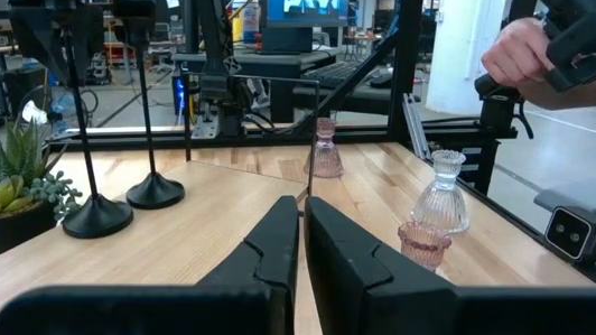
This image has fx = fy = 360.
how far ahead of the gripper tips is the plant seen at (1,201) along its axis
249 millimeters
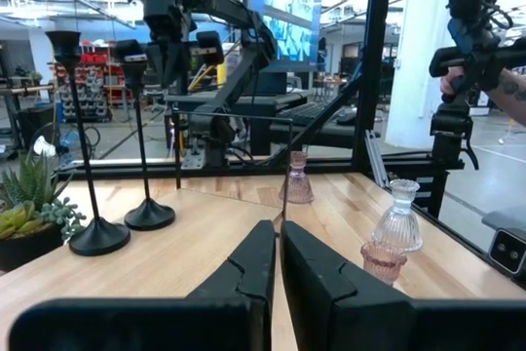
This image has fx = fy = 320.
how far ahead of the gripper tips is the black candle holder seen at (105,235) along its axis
235 millimeters
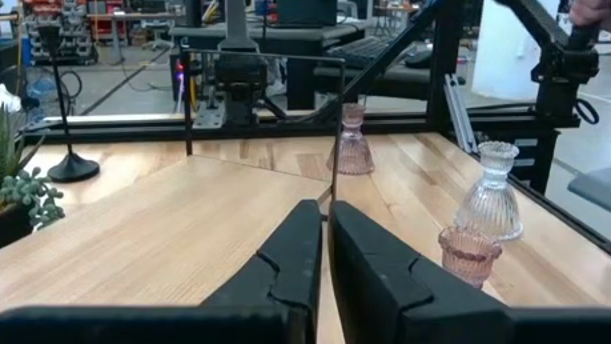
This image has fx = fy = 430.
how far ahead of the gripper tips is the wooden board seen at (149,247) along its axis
223 millimeters
